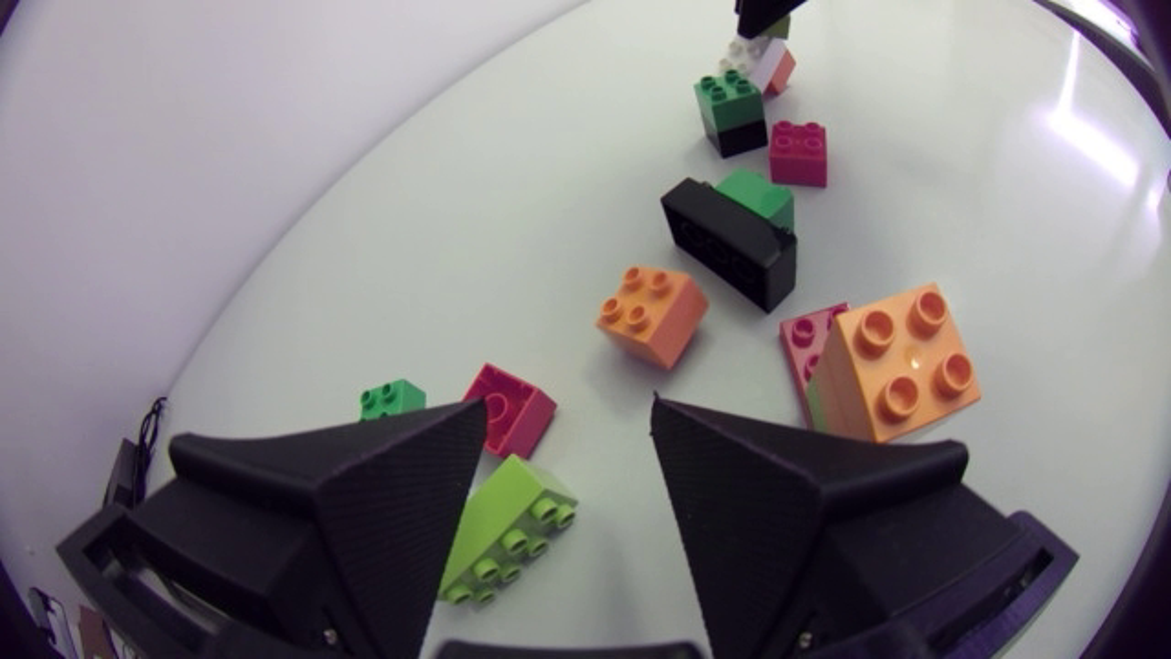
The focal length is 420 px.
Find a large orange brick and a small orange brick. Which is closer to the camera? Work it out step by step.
Large orange brick: pixel (897, 361), depth ≈ 6.8 cm
Small orange brick: pixel (652, 313), depth ≈ 15.3 cm
Compare the depths: 6.8 < 15.3
Closer to the camera: large orange brick
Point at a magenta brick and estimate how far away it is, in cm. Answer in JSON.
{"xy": [509, 410], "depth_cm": 16.4}
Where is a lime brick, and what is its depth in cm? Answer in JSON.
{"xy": [507, 531], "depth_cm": 12.3}
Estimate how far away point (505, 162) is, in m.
0.322
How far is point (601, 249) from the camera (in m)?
0.223
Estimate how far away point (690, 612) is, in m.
0.108
